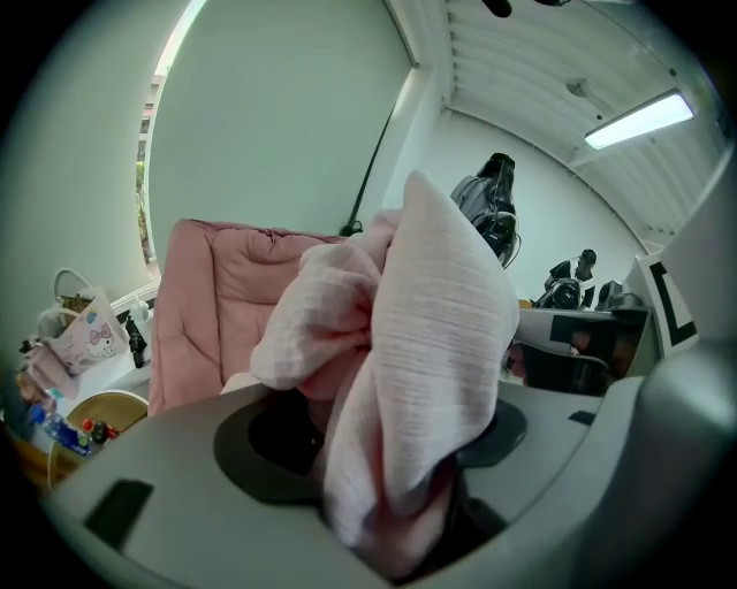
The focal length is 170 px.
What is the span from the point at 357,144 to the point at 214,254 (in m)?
1.391

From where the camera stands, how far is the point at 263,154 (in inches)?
24.39

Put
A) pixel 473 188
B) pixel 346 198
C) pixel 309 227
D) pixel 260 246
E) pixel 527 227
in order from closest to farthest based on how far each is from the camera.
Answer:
pixel 260 246, pixel 473 188, pixel 309 227, pixel 346 198, pixel 527 227

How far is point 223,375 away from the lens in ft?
1.308

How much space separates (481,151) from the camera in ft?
5.737

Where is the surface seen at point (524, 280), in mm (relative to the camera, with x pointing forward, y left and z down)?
(2063, -2249, -147)

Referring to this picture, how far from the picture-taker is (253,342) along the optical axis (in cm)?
48.6

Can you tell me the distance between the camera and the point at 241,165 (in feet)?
1.830

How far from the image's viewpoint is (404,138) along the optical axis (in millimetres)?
1362

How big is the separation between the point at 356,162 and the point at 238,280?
56.39 inches

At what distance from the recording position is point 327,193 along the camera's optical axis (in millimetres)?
1239

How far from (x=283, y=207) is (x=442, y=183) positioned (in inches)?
85.64

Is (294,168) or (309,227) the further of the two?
(309,227)

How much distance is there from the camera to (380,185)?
161.9cm

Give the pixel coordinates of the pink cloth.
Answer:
(428, 333)

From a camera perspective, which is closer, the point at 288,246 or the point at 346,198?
the point at 288,246

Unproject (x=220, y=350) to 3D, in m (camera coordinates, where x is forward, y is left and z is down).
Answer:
(0.408, 0.449, 0.180)

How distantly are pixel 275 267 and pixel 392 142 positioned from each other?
5.722 feet
